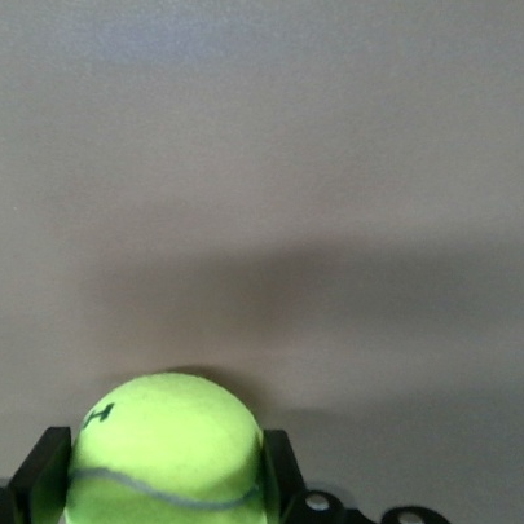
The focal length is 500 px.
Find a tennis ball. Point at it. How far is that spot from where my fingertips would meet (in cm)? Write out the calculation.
Where the fingertips would meet: pixel (169, 453), depth ≈ 16.4 cm
Tennis ball: pixel (163, 494), depth ≈ 12.9 cm
Forward = object depth - fingertip depth = 12.9 - 16.4 = -3.5 cm
Right of the fingertips ≈ 0.1 cm
Down from the fingertips ≈ -0.2 cm
Straight-line distance = √(forward² + right² + down²) = √((-3.5)² + 0.1² + (-0.2)²) = 3.5 cm
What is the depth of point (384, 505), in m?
0.182
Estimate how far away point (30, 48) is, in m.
0.155
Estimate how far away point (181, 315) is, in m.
0.172
